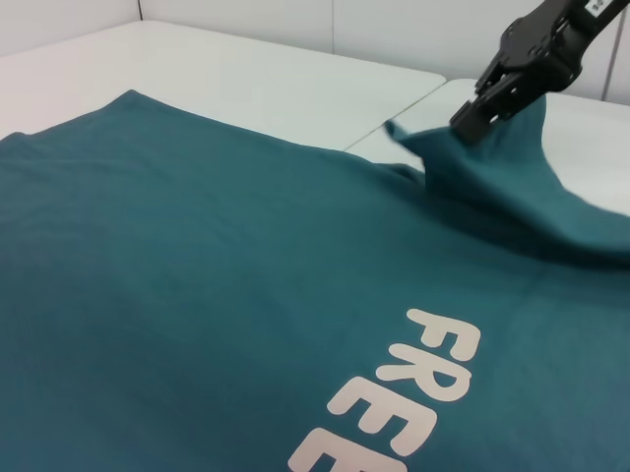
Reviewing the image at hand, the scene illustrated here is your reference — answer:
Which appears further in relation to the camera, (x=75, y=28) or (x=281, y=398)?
(x=75, y=28)

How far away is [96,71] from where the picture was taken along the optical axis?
0.804 m

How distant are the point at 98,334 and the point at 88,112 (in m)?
0.392

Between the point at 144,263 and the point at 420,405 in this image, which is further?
the point at 144,263

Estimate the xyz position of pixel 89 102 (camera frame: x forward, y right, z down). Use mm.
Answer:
(705, -256, -160)

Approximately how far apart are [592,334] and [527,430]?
9.1 cm

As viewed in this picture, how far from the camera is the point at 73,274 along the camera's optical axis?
0.420 m

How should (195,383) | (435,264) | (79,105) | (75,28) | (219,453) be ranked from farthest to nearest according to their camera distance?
(75,28) → (79,105) → (435,264) → (195,383) → (219,453)

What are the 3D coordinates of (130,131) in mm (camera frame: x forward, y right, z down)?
(627, -185, -113)

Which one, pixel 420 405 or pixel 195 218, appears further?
pixel 195 218

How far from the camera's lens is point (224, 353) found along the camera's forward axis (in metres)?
0.353

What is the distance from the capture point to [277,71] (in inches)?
31.69

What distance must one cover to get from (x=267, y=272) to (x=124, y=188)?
181 millimetres

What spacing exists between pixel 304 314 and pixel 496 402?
0.125 m

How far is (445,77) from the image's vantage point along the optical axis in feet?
2.670

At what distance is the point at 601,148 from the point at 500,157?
0.162 metres

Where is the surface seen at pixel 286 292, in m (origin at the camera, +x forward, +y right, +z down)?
(0.400, -0.014, 0.036)

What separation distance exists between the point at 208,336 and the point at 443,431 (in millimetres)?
147

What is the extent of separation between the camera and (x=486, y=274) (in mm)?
413

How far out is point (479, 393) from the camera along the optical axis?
0.326 metres

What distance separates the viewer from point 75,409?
0.319 m

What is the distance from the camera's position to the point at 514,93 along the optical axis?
17.46 inches

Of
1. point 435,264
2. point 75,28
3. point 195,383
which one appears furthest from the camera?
point 75,28
